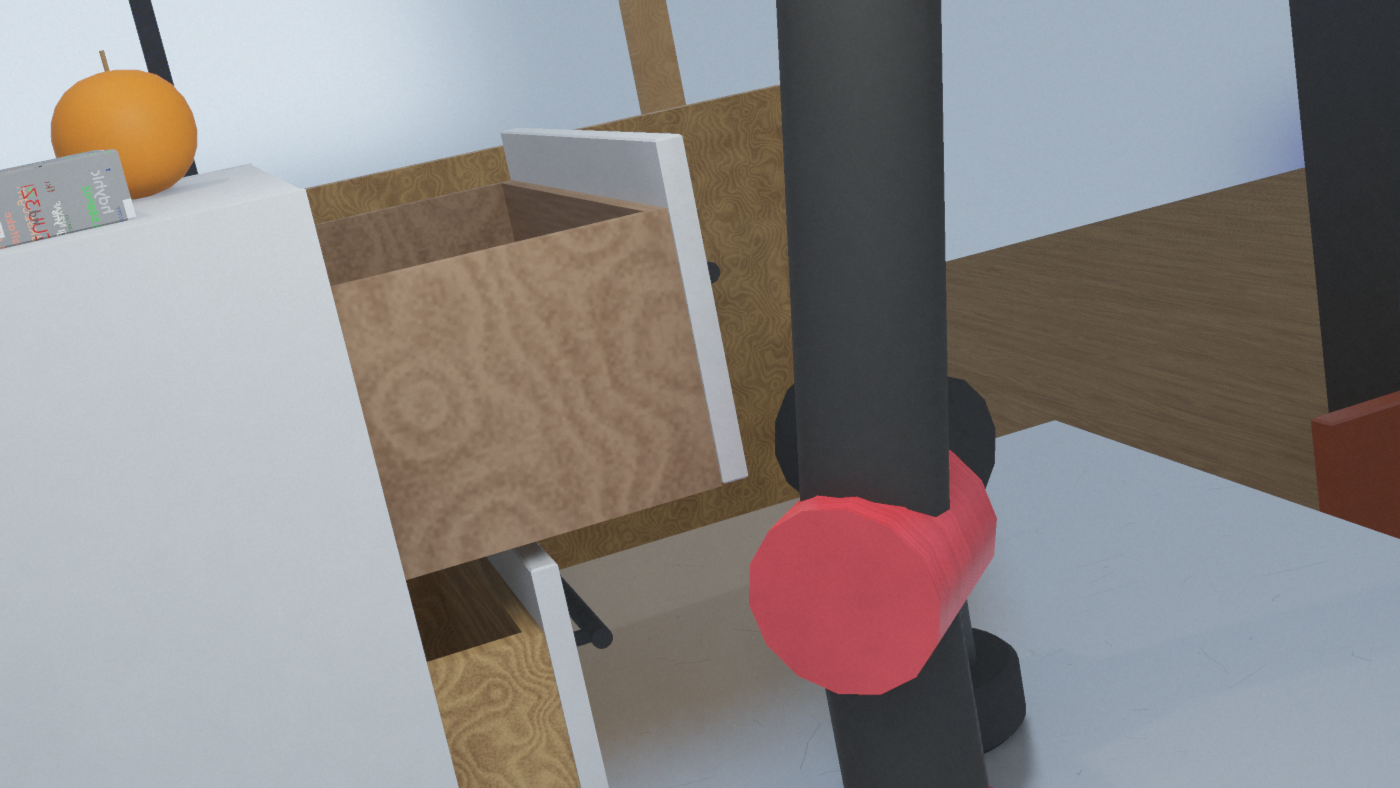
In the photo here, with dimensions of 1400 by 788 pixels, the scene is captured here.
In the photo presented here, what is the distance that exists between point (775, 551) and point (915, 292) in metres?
0.110

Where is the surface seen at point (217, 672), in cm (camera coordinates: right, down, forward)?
(-19.0, 11.0, 60.8)

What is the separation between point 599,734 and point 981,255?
17.091 ft

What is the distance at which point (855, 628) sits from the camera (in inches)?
22.56

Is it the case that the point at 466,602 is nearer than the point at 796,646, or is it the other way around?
the point at 796,646

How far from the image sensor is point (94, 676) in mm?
592

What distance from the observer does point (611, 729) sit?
87.1cm

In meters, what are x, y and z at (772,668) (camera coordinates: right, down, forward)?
(0.043, 0.162, 0.908)

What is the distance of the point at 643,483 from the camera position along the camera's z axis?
2.202ft

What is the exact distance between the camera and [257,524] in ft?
1.978

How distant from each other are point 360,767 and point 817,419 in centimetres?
24.1

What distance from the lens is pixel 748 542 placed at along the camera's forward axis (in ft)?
3.689

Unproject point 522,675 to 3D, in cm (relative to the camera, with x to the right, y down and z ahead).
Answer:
(-7.7, 12.2, 66.7)

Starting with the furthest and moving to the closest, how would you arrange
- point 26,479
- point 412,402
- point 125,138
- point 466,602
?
1. point 466,602
2. point 125,138
3. point 412,402
4. point 26,479

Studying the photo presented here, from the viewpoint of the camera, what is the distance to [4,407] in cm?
56.5

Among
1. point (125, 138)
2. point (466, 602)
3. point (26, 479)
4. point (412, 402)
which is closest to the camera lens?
point (26, 479)

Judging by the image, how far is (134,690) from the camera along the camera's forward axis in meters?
0.598

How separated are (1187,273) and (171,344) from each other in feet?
15.515

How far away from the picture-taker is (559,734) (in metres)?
0.678

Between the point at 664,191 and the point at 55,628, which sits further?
the point at 664,191

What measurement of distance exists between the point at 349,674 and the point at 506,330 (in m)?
0.154

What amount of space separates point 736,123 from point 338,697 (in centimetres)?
83.9

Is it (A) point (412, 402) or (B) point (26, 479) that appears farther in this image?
(A) point (412, 402)
